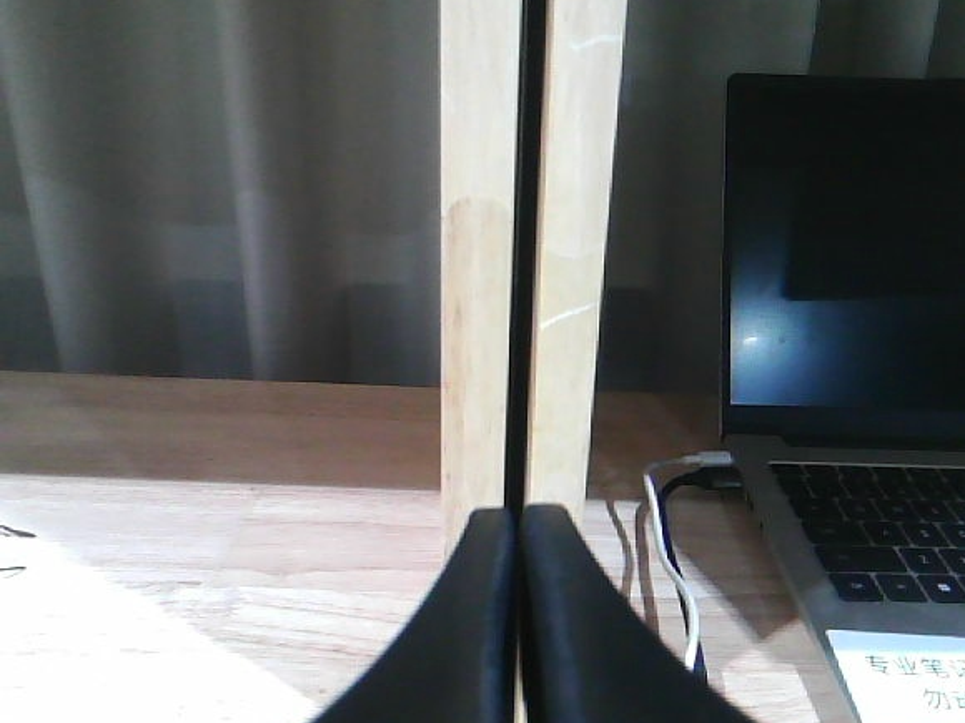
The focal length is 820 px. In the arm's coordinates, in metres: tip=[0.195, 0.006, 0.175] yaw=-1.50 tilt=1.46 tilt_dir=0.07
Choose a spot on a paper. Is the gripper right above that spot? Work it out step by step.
Paper: at (919, 685)
Spot straight below the gripper: below the image
Offset right in the image ≈ 0.159 m
Offset up in the image ≈ 0.122 m
Image right, in the arm's axes = (cos(yaw), sin(yaw)) = (cos(-1.50), sin(-1.50)) = (0.071, -0.997)
Image up, in the arm's axes = (-sin(yaw), cos(yaw)) = (0.997, 0.071)
Move = offset right · image right + offset up · image up = 0.159 · (0.071, -0.997) + 0.122 · (0.997, 0.071) = (0.133, -0.150) m
Goal = tip + move = (0.195, 0.006) + (0.133, -0.150) = (0.328, -0.144) m
Length of the move = √(0.133² + (-0.150)²) = 0.200 m
Lined up (within 0.02 m)? 0.200 ≥ 0.02, so no
